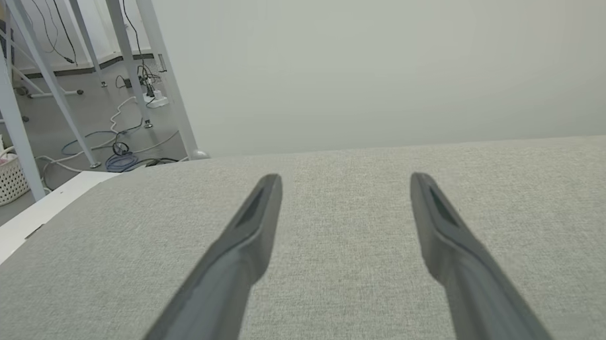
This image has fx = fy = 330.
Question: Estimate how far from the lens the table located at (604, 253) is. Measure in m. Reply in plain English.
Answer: The table located at (604, 253) appears at a camera distance of 0.222 m.

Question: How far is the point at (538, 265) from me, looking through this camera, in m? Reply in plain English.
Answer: From the viewpoint of this photo, the point at (538, 265) is 0.223 m away.

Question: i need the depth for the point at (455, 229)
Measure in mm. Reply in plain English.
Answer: The point at (455, 229) appears at a camera distance of 77 mm.

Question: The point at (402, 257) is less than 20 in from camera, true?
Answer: yes

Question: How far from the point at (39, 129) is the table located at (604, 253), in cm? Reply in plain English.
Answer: The actual distance between the table located at (604, 253) and the point at (39, 129) is close to 225.0 cm.

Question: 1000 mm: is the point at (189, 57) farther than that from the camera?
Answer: no

